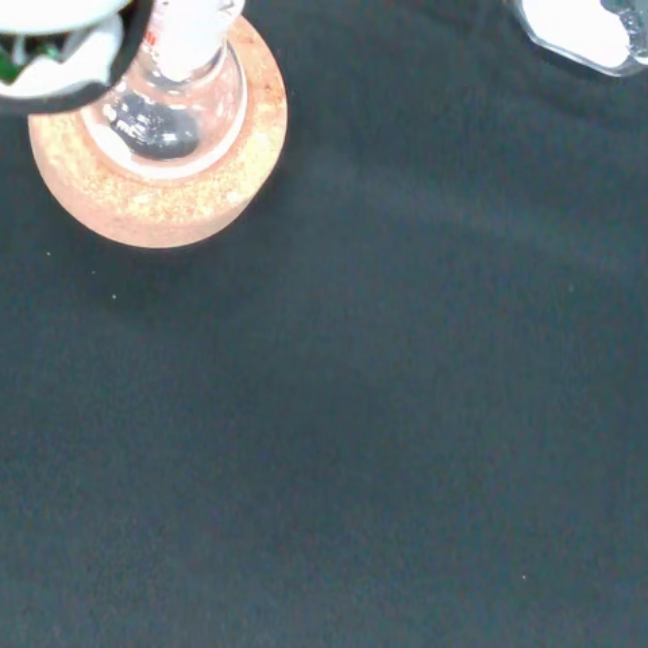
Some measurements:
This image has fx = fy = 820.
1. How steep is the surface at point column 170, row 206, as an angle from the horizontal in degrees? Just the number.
3
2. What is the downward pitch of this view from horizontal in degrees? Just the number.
69
